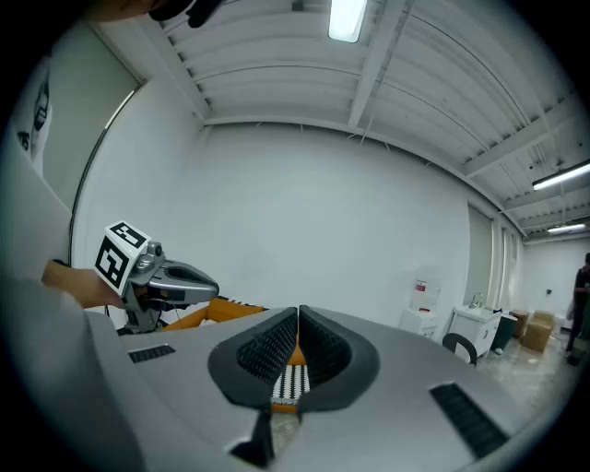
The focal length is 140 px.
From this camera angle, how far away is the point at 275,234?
145.7 cm

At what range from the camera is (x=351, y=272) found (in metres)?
1.378

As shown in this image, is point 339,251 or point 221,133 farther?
point 221,133

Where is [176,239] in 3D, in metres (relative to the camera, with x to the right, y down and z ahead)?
(-1.542, 0.037, 1.485)

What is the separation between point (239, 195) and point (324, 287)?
4.565 ft

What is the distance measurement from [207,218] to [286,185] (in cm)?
101.1

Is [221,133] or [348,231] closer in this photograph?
[348,231]

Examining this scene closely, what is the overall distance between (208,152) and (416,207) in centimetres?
292.7

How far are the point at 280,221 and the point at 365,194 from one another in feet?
3.344

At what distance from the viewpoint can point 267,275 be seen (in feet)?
4.603

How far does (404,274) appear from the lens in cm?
134.6

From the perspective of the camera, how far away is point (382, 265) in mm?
1373

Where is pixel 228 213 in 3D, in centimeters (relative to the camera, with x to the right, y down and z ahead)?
(-78.2, -26.5, 150.9)

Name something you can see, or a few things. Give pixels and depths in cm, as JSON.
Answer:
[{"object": "sofa", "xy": [198, 316], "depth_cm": 106.8}]

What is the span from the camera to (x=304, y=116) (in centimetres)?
140.4

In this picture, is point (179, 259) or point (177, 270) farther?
point (179, 259)

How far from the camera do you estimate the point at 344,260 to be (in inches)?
55.04

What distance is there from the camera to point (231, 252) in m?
1.445
